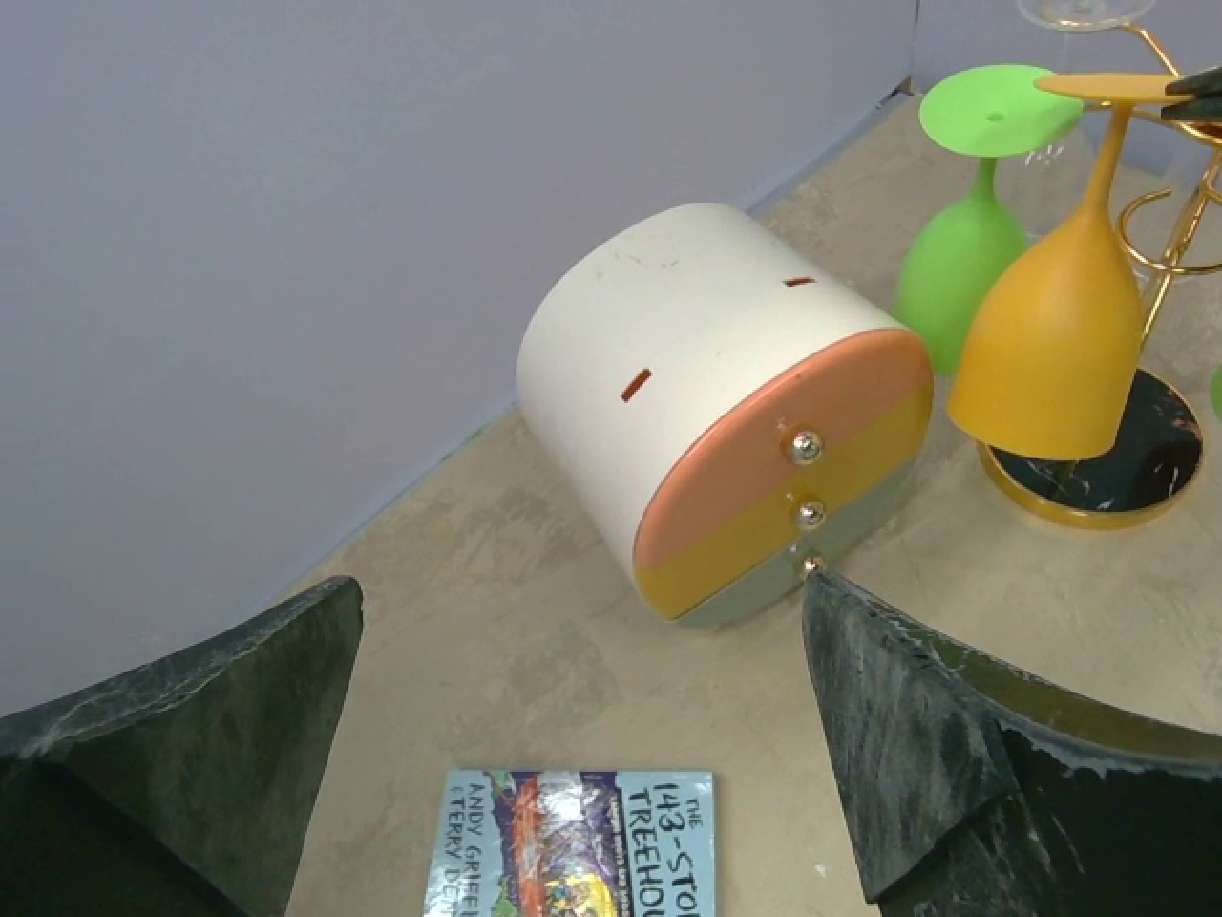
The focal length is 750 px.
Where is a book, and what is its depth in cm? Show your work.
Pixel: (531, 841)
Endpoints: (436, 843), (713, 843)
Apparent size = 713 - 436 = 277 px
Physical size ~ 19.5 cm
Distance from the camera = focal length * physical size / apparent size = 750 * 19.5 / 277 = 52.8 cm
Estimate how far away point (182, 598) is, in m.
0.643
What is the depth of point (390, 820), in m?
0.558
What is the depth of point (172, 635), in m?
0.657
